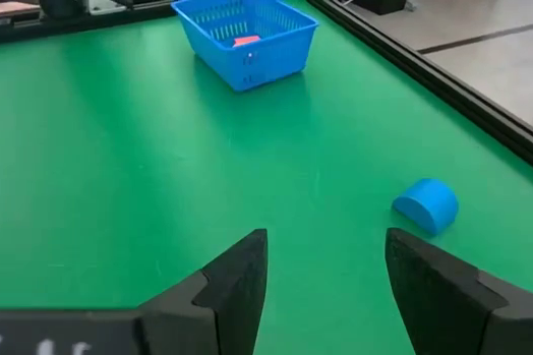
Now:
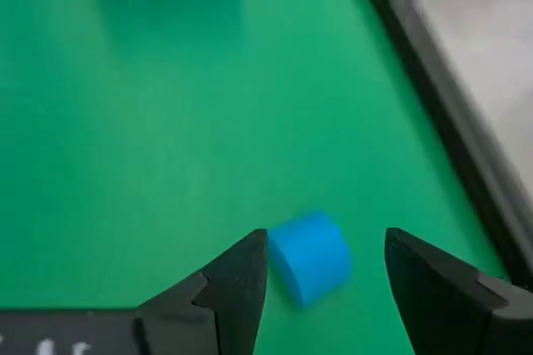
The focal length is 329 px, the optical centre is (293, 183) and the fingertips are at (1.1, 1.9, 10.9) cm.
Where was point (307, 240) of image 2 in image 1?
[427, 192]
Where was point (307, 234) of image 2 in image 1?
[425, 189]
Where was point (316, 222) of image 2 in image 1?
[428, 183]
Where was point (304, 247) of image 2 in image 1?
[428, 198]
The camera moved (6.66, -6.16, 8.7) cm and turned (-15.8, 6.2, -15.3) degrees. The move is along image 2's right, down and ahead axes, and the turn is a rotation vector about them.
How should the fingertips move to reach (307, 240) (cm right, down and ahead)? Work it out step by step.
Same point in image 1: (427, 192)
Lens distortion: small
Corrected for the turn = (427, 192) rotated by (15.8, -6.2, 15.3) degrees = (394, 132)
Disparity in y = 132 - 240 = -108 px
Pixels from centre = 132 - 183 = -51 px
Depth = (focal length * move down - pixels from centre * move ahead) / disparity = (329 * (-6.16) - (-51) * 8.7) / (-108) = (-2026.64 - (-443.7)) / (-108) = -1582.94 / (-108) = 14.7 cm
Right of the camera = (x - centre x) * depth / focal length = (307 - 293) * 14.7 / 329 = 0.6 cm
Down from the camera = (y - centre y) * depth / focal length = (240 - 183) * 14.7 / 329 = 2.5 cm
From the fingertips = (right, down, depth) - fingertips = (0.6, 2.5, 14.7) - (1.1, 1.9, 10.9) = (-0.5, 0.6, 3.8) cm
Between the fingers? no
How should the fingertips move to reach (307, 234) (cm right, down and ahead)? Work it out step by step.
Same point in image 1: (425, 189)
Lens distortion: small
Corrected for the turn = (425, 189) rotated by (15.8, -6.2, 15.3) degrees = (393, 129)
Disparity in y = 129 - 234 = -105 px
Pixels from centre = 129 - 183 = -54 px
Depth = (focal length * move down - pixels from centre * move ahead) / disparity = (329 * (-6.16) - (-54) * 8.7) / (-105) = (-2026.64 - (-469.8)) / (-105) = -1556.84 / (-105) = 14.8 cm
Right of the camera = (x - centre x) * depth / focal length = (307 - 293) * 14.8 / 329 = 0.6 cm
Down from the camera = (y - centre y) * depth / focal length = (234 - 183) * 14.8 / 329 = 2.3 cm
From the fingertips = (right, down, depth) - fingertips = (0.6, 2.3, 14.8) - (1.1, 1.9, 10.9) = (-0.5, 0.4, 3.9) cm
Between the fingers? no
